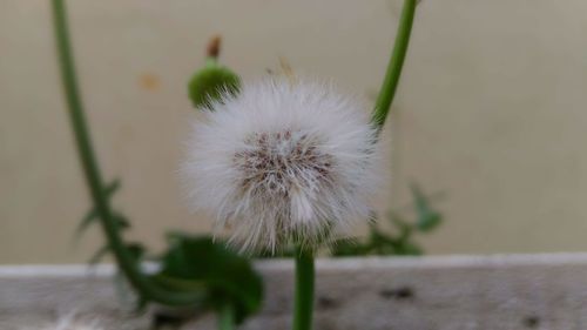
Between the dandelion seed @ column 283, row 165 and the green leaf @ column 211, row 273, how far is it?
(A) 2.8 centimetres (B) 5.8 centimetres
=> B
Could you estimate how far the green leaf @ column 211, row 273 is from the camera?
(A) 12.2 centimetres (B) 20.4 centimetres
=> B
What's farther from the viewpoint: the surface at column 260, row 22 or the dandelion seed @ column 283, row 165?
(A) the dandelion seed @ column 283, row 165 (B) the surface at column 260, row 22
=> B
